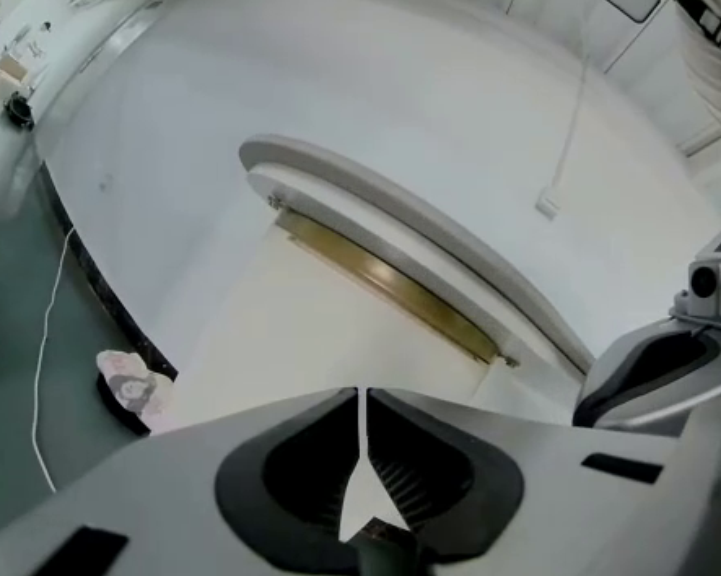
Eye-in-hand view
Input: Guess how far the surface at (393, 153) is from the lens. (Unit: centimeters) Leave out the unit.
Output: 79.4
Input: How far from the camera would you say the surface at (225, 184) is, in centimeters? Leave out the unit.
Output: 82.6
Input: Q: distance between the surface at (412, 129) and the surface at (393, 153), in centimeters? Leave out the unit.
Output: 14.0
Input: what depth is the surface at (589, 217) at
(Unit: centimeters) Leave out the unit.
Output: 74.1
